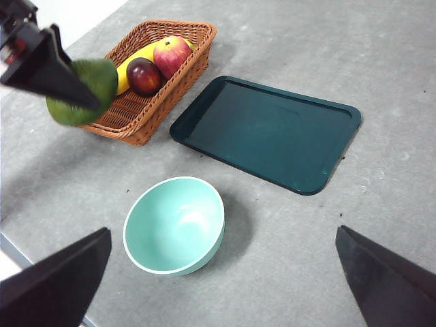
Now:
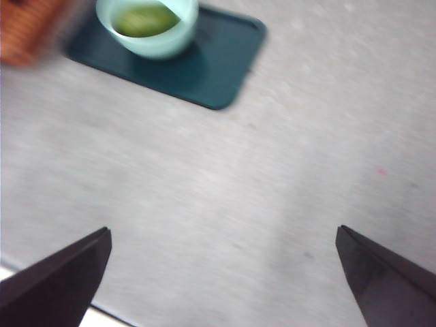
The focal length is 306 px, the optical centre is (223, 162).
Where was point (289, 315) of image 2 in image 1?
out of view
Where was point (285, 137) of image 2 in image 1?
[381, 233]
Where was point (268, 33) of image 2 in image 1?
[364, 121]
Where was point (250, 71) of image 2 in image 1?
[343, 158]
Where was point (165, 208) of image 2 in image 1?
[243, 294]
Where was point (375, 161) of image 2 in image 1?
out of view
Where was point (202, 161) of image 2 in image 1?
[285, 248]
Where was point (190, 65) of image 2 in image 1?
[280, 149]
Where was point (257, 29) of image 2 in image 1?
[352, 117]
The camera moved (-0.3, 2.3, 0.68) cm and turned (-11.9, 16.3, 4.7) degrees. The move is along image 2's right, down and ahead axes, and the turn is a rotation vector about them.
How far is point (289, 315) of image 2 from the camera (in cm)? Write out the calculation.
Match in image 1: out of view, so can't triangulate
Depth by eye ~ 30.0 cm
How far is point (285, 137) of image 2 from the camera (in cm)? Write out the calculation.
Match in image 1: (381, 233)
Lens distortion: small
Corrected for the turn = (381, 233) rotated by (11.9, -16.3, -4.7) degrees = (282, 156)
Parallax in y = 156 - 137 = 19 px
Pixels from centre = 156 - 162 = -6 px
Depth = (focal length * move down - pixels from centre * move ahead) / parallax = (306 * 2.3 - (-6) * 0.68) / 19 = (703.8 - (-4.08)) / 19 = 707.88 / 19 = 37.3 cm
